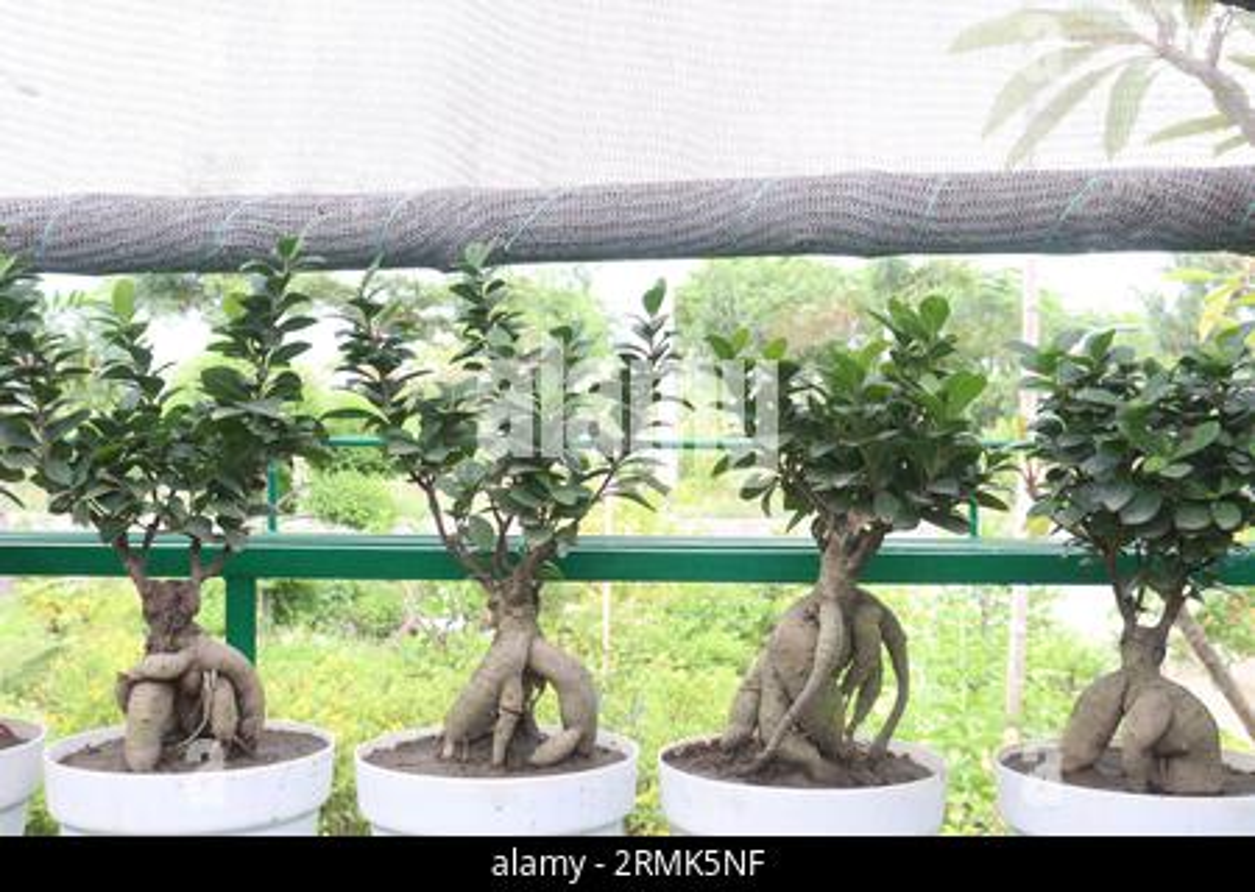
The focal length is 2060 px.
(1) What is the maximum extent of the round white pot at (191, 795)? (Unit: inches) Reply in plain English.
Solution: The actual length of the round white pot at (191, 795) is close to 9.3 in.
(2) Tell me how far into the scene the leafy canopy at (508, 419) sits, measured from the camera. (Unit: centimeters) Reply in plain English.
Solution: The distance between the lens and the leafy canopy at (508, 419) is 179.2 cm.
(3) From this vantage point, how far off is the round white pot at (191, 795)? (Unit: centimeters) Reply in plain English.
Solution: Relative to the camera, the round white pot at (191, 795) sits at a depth of 172.4 cm.
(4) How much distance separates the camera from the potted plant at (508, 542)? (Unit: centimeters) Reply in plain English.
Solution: From where the picture was taken, the potted plant at (508, 542) is about 195.4 cm away.
